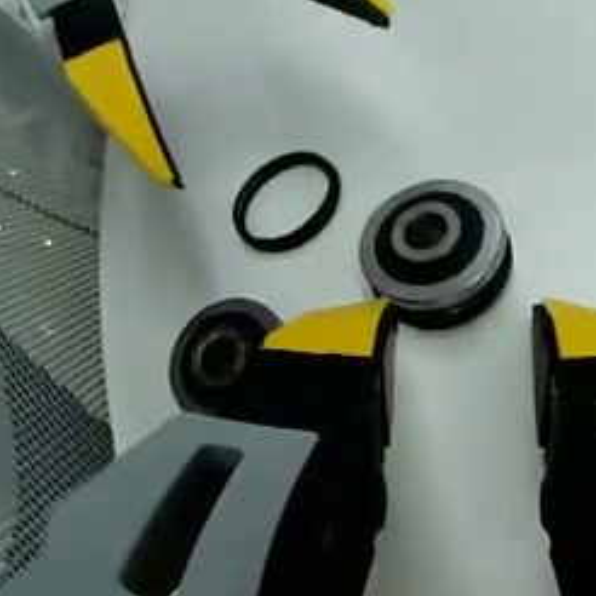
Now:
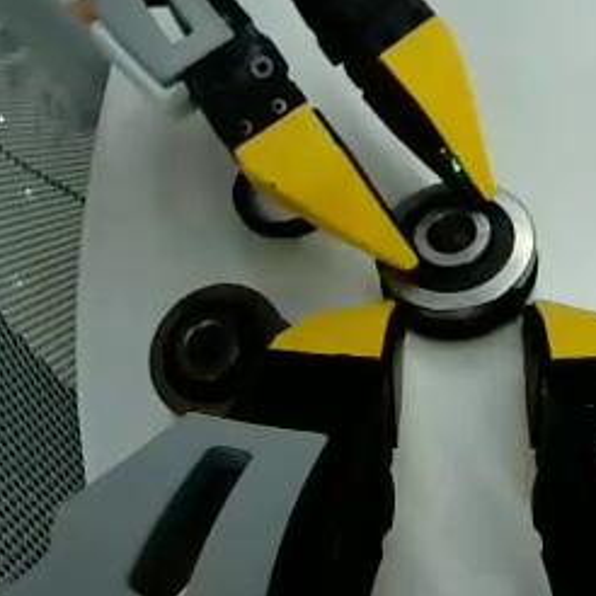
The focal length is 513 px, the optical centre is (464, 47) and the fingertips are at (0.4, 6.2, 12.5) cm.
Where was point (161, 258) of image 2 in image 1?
[173, 283]
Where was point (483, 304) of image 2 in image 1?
[463, 294]
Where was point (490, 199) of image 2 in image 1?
[459, 194]
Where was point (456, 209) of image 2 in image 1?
[429, 206]
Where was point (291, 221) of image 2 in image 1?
[287, 235]
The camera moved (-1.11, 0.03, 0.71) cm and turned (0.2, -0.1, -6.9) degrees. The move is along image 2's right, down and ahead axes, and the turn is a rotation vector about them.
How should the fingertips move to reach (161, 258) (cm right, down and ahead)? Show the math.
In image 1: (173, 283)
Lens distortion: too large to triangulate
Depth by eye ≈ 14.7 cm
Right of the camera ≈ -10.7 cm
Down from the camera ≈ 7.4 cm
From the fingertips = (right, down, depth) - fingertips = (-10.7, 7.4, 14.7) - (0.4, 6.2, 12.5) = (-11.1, 1.2, 2.2) cm
Between the fingers? no
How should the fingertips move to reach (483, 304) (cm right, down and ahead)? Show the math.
In image 1: (463, 294)
Lens distortion: too large to triangulate
Depth by eye ≈ 11.2 cm
Right of the camera ≈ 0.5 cm
Down from the camera ≈ 6.2 cm
From the fingertips = (right, down, depth) - fingertips = (0.5, 6.2, 11.2) - (0.4, 6.2, 12.5) = (0.1, 0.0, -1.3) cm
Between the fingers? yes
